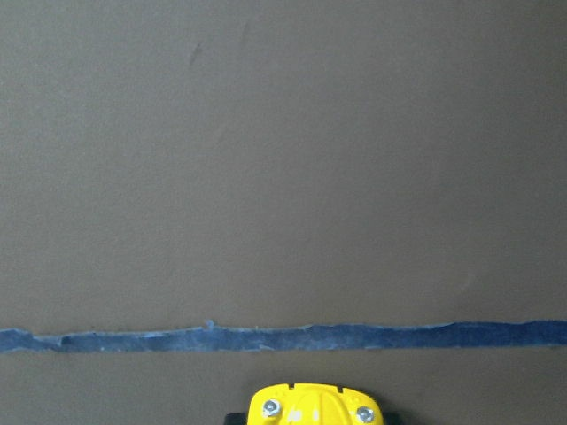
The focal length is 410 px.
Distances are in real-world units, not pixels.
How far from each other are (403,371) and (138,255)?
110 millimetres

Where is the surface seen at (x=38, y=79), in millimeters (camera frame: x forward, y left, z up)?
(156, 93, 52)

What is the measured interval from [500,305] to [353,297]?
0.06m

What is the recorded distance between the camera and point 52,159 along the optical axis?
0.16 metres

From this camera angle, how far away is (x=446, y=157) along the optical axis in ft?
0.52

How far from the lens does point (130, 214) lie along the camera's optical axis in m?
0.16

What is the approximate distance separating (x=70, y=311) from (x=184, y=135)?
3.12 inches

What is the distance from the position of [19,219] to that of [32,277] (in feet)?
0.07

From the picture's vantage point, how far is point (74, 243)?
0.16 m

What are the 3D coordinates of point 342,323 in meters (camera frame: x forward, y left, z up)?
(0.157, -0.022, -0.041)

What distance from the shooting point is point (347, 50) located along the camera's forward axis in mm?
158

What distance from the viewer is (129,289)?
0.16 meters

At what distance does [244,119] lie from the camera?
0.515 feet

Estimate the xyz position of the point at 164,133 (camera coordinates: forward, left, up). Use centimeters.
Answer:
(15.7, 4.5, 3.1)

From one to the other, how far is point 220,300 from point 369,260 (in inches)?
2.32

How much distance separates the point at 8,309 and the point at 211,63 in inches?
4.76

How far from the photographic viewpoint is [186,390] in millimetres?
156

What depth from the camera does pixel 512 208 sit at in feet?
0.52
